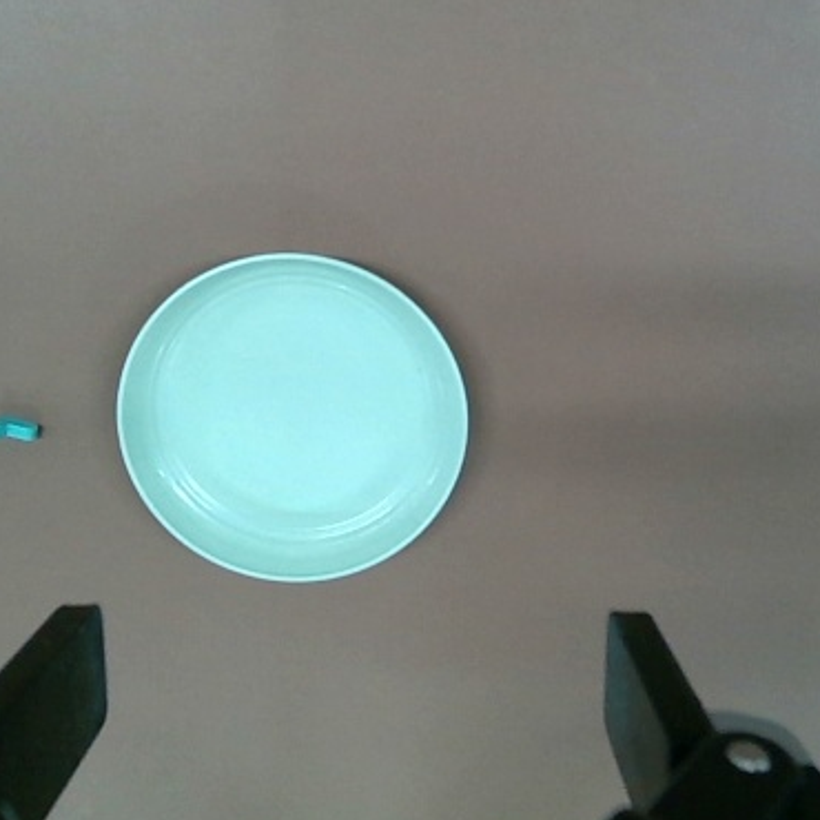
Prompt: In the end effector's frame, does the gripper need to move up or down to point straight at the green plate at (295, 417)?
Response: down

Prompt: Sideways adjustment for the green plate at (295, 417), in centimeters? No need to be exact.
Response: left by 6 cm

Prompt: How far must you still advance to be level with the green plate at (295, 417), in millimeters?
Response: ~340 mm

